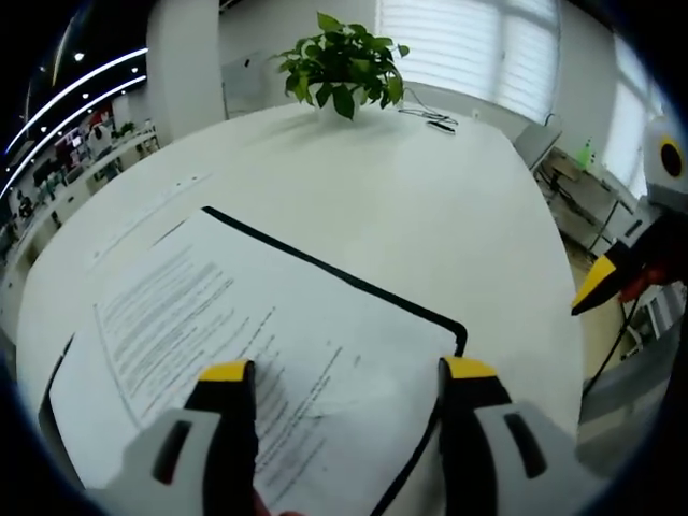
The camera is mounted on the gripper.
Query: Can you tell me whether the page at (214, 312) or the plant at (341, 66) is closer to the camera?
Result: The page.
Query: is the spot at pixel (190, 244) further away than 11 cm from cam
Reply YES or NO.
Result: YES.
